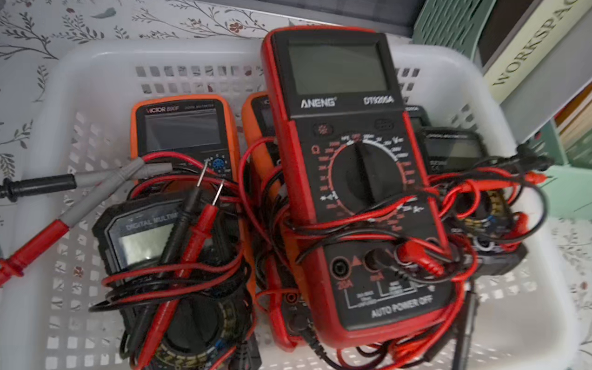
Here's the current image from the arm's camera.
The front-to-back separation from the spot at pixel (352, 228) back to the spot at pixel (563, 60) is 9.4 cm.
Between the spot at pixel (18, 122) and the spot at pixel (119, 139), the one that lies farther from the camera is the spot at pixel (18, 122).
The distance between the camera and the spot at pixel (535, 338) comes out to 20.0 cm.
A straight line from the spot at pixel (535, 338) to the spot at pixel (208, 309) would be 22.2 cm long.
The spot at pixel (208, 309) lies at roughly 18.1 cm from the camera.
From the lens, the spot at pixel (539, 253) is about 21.9 cm away.
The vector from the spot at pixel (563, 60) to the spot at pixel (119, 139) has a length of 37.2 cm.
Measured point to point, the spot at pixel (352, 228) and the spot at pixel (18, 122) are 36.2 cm apart.
